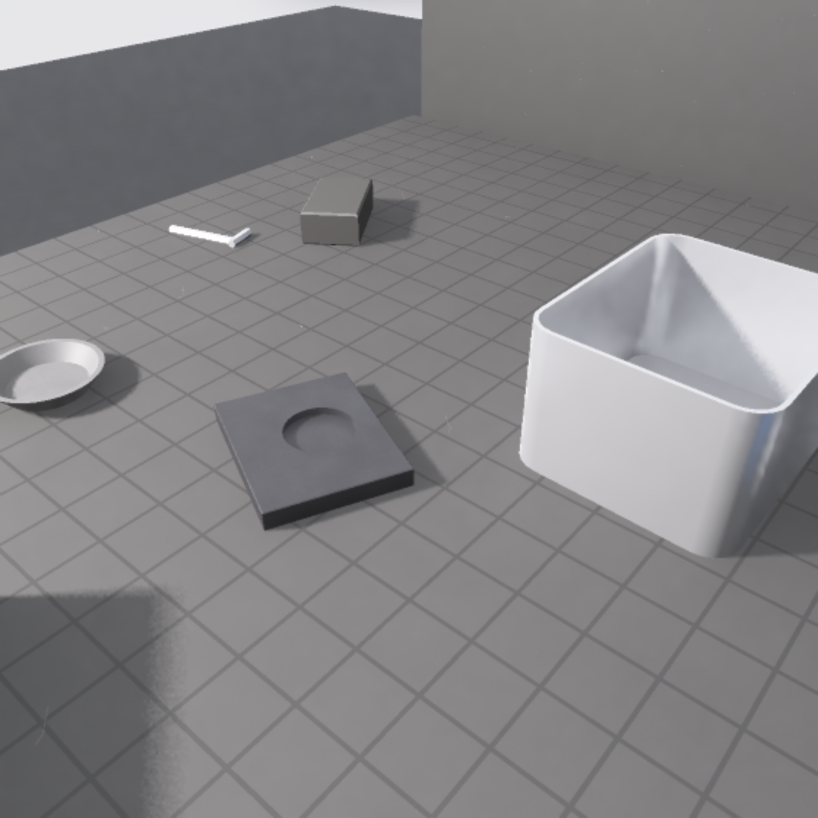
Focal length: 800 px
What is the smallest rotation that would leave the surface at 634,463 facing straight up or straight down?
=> 90 deg
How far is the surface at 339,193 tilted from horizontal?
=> 0 deg
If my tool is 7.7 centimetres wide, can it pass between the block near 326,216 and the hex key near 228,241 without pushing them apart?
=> No
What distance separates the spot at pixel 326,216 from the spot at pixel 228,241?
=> 7.7 centimetres
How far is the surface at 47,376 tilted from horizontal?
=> 0 deg
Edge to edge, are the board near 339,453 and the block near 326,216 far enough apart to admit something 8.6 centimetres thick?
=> Yes
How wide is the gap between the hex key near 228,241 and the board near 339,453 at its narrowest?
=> 20.8 centimetres
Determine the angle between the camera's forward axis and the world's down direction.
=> 54 deg
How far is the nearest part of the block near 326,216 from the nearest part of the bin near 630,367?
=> 23.0 centimetres
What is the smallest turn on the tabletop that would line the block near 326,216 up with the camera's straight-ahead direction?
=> 6 deg
